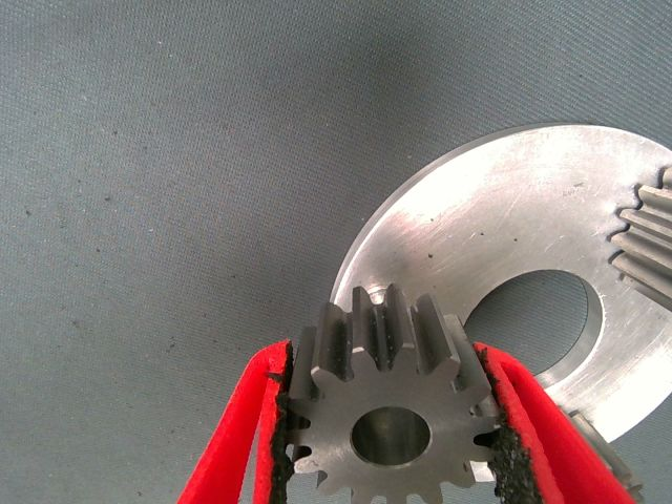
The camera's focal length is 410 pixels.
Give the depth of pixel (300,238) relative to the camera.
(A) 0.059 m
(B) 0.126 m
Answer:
(B) 0.126 m
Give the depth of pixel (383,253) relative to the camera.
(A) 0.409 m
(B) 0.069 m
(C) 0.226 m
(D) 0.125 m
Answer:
(D) 0.125 m
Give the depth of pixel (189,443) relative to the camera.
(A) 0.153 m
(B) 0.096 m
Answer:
(A) 0.153 m
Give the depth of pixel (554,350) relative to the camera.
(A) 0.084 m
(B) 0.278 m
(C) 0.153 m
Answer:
(C) 0.153 m
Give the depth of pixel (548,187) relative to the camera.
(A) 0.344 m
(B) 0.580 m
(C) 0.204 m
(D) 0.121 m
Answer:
(D) 0.121 m
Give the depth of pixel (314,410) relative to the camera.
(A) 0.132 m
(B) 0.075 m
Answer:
(B) 0.075 m
